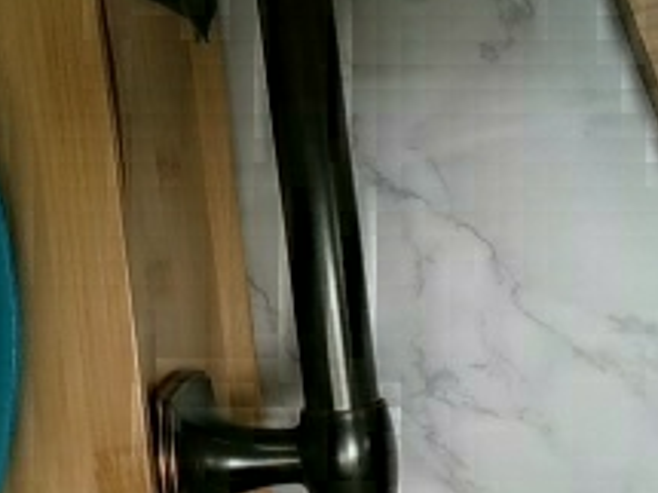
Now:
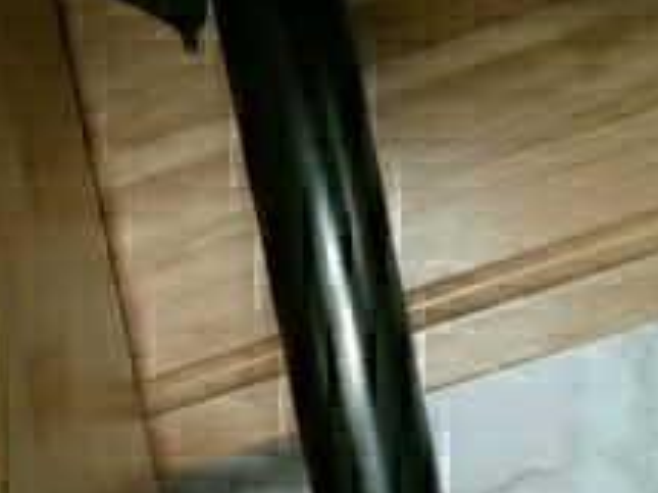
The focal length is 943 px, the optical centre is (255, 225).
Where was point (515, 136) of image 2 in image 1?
out of view
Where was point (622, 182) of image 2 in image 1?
out of view
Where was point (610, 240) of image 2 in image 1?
out of view
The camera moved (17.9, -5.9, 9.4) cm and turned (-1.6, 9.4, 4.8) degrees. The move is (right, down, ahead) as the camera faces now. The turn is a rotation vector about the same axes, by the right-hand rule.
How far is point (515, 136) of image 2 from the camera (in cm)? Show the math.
In image 1: out of view, so can't triangulate
Estimated depth ~ 21.8 cm
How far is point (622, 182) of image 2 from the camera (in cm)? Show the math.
In image 1: out of view, so can't triangulate
Estimated depth ~ 21.8 cm
